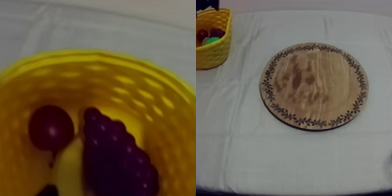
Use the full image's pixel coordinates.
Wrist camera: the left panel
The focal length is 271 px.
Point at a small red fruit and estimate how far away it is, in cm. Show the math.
Pixel: (50, 128)
Edge pixels: (33, 112), (66, 144)
Apparent size = sqrt((66 - 33)**2 + (144 - 112)**2) = 46 px
True size ~ 5.2 cm
Distance = focal length * true size / apparent size = 271 * 5.2 / 46 = 30.6 cm
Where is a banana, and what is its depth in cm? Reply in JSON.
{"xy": [70, 180], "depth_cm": 27.8}
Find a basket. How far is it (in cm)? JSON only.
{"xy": [180, 128], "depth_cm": 25.2}
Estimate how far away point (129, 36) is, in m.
0.367
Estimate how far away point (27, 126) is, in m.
0.287
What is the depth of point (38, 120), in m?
0.287
